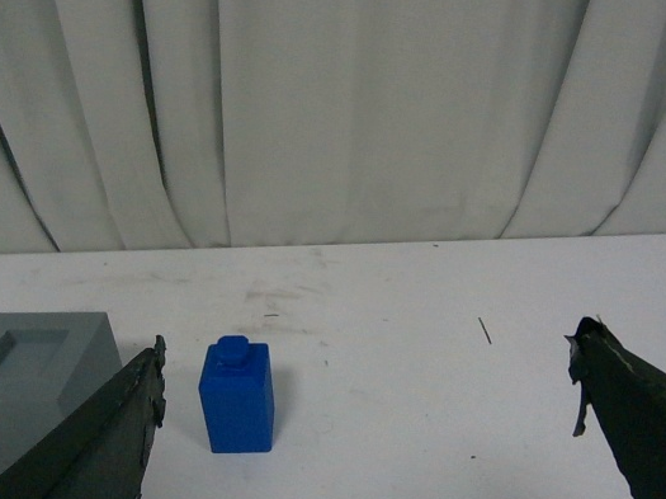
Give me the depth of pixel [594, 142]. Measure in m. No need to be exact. 0.56 m.
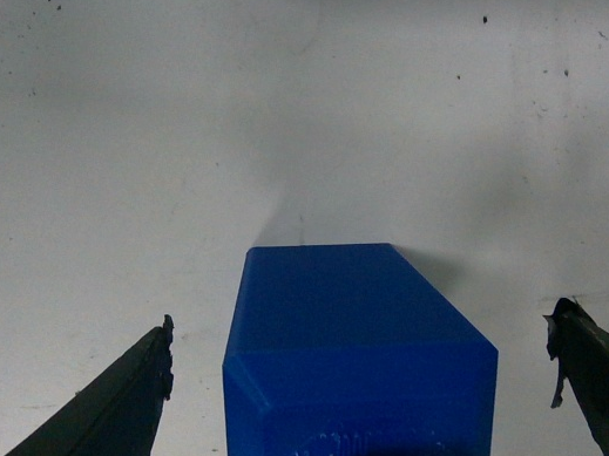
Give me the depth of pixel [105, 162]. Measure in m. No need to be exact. 0.13 m.
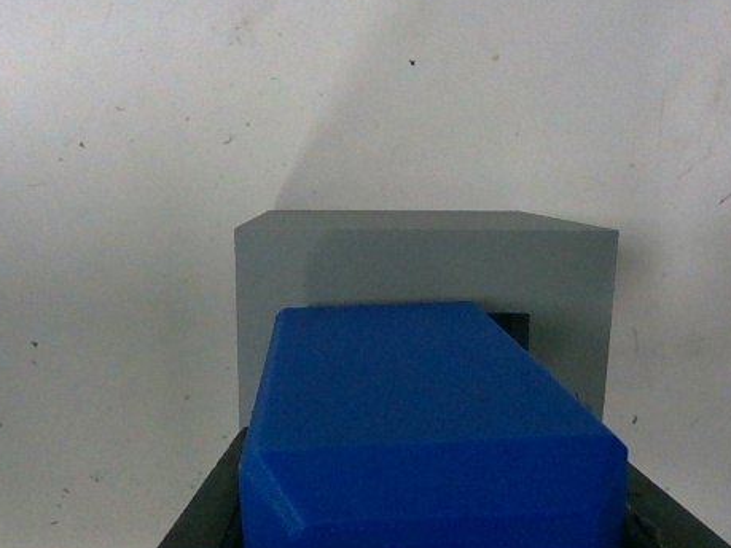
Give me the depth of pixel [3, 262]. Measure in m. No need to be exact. 0.22 m.
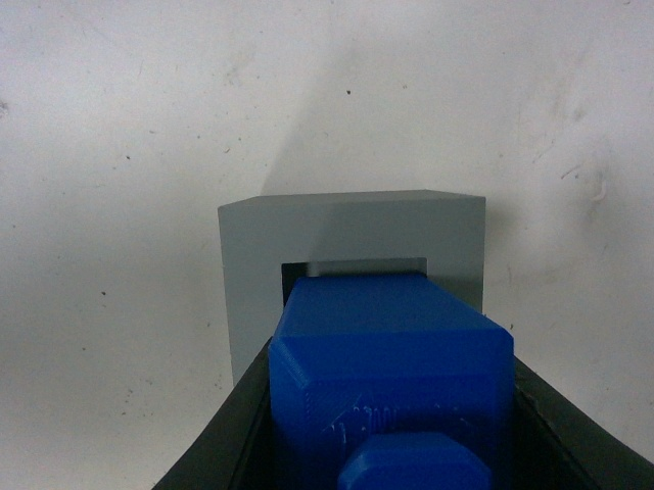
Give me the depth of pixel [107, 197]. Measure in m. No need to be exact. 0.21 m.
